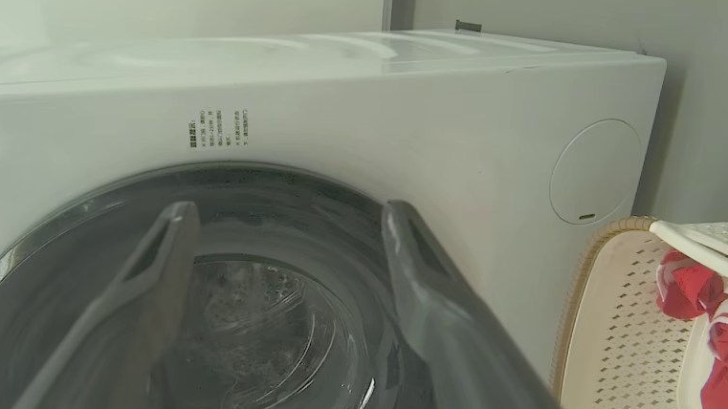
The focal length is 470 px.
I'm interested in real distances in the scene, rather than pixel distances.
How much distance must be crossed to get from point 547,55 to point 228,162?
12.91 inches

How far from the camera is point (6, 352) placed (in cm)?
37.7

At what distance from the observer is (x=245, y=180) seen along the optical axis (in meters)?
0.38

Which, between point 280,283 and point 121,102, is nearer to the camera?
point 121,102

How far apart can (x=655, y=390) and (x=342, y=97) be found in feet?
1.37

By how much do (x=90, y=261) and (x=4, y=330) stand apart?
96 millimetres

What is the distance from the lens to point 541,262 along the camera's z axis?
20.12 inches

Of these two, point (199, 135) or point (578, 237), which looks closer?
point (199, 135)

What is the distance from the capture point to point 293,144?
395mm

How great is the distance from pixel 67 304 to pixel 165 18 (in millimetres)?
678

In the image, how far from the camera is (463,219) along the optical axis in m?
0.47

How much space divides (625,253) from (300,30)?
763mm

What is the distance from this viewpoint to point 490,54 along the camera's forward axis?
1.632ft

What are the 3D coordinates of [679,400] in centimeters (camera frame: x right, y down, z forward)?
(30.2, 18.9, 48.4)

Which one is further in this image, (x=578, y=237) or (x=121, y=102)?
(x=578, y=237)

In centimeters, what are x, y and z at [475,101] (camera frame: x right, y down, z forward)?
(9.7, -9.0, 42.9)

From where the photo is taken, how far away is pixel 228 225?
40.2 centimetres

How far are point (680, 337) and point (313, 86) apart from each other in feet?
1.36

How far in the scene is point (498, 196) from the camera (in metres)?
0.47

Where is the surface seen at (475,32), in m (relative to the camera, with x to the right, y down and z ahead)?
(0.180, -0.278, 0.794)

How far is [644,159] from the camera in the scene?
522mm
